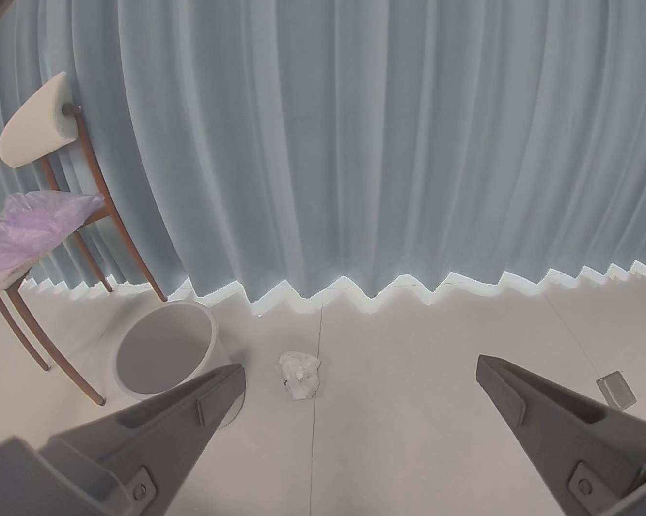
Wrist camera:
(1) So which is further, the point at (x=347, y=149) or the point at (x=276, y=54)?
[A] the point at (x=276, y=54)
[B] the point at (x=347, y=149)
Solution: [B]
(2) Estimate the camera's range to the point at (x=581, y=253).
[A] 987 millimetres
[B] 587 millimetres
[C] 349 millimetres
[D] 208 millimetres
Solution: [B]
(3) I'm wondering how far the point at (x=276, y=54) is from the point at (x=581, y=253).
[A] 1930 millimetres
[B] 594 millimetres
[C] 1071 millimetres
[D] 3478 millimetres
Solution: [C]
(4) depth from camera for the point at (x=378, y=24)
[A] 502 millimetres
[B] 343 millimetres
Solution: [B]
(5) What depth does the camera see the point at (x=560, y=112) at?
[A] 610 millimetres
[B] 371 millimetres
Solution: [B]
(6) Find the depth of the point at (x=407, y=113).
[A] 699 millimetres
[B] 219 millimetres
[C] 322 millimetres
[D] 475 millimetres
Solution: [D]
